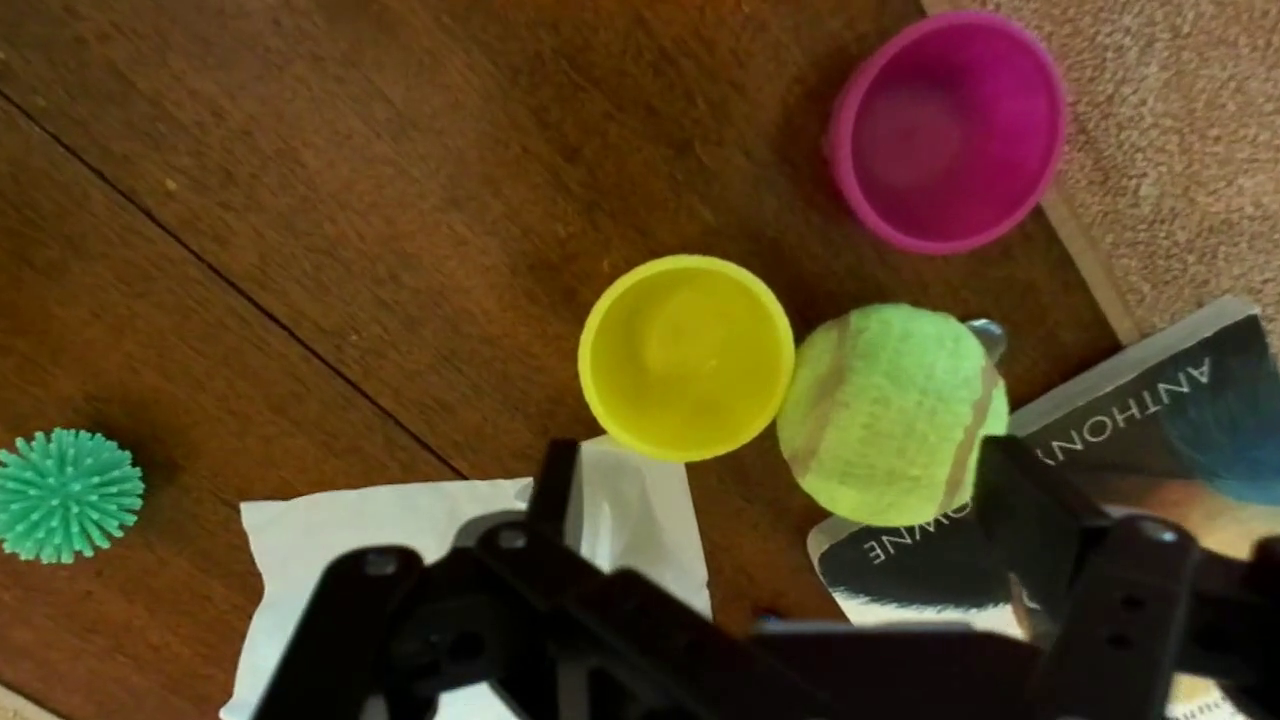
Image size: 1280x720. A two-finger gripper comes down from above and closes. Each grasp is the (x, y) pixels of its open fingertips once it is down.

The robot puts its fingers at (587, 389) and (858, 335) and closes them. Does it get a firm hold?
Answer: No

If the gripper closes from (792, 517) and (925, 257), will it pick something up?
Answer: Yes

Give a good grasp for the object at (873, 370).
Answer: [[670, 478], [780, 233]]

